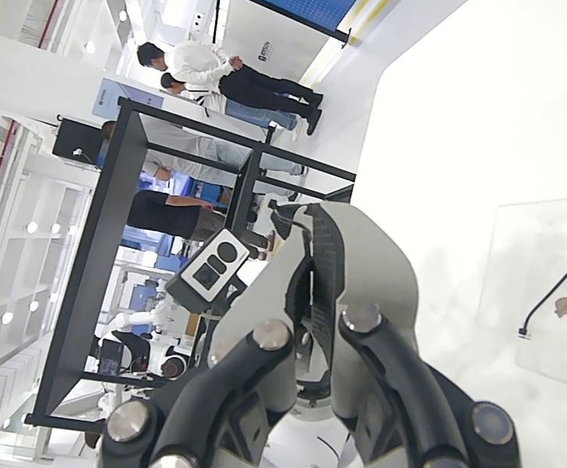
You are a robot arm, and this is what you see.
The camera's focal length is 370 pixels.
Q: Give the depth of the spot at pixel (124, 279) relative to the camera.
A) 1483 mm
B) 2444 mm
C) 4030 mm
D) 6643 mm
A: D
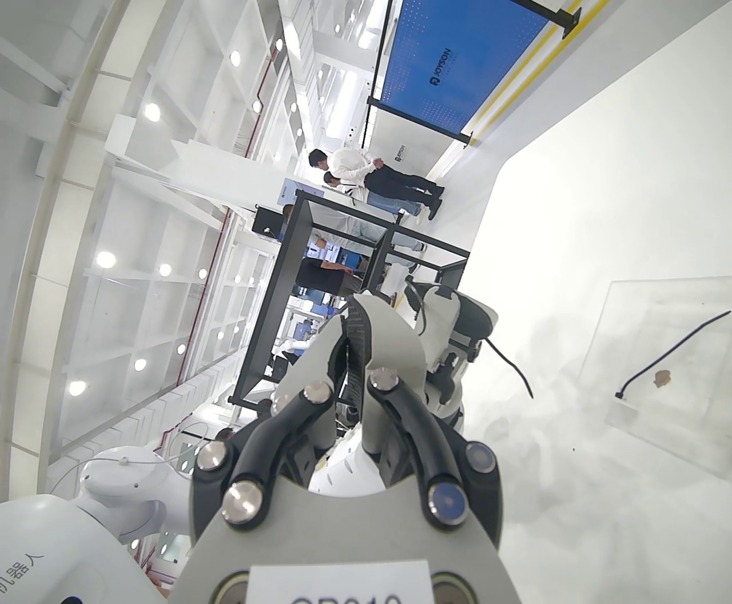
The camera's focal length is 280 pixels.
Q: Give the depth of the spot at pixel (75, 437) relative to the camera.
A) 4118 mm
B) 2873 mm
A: B
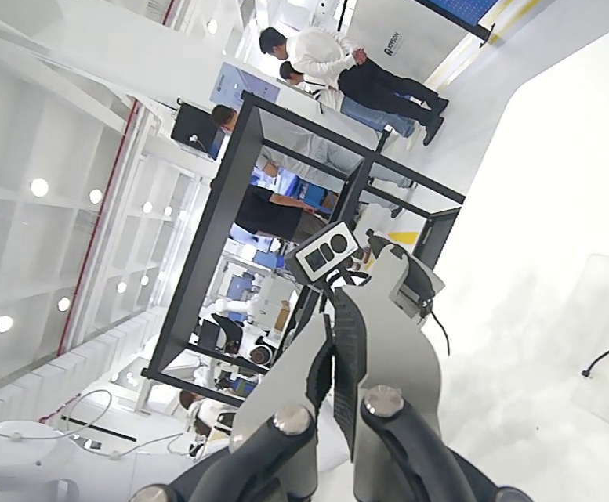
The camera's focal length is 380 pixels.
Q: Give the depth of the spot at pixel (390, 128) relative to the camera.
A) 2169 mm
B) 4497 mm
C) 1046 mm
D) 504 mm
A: B
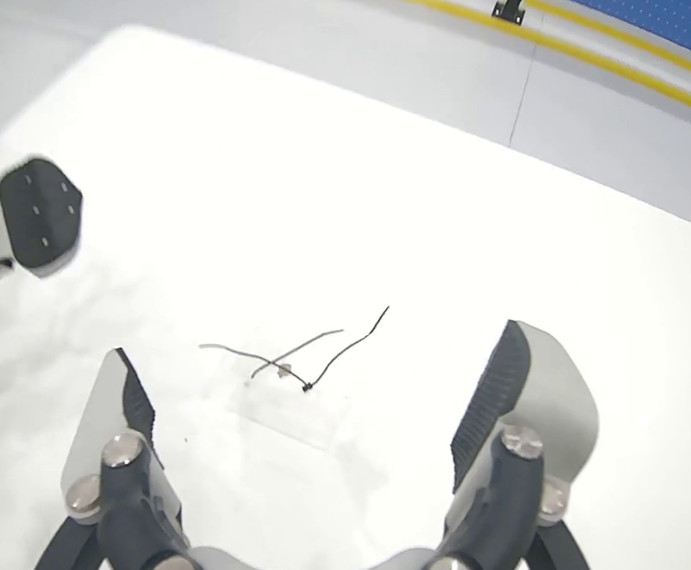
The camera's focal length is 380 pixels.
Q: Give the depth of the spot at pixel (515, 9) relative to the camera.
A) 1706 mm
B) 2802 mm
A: A
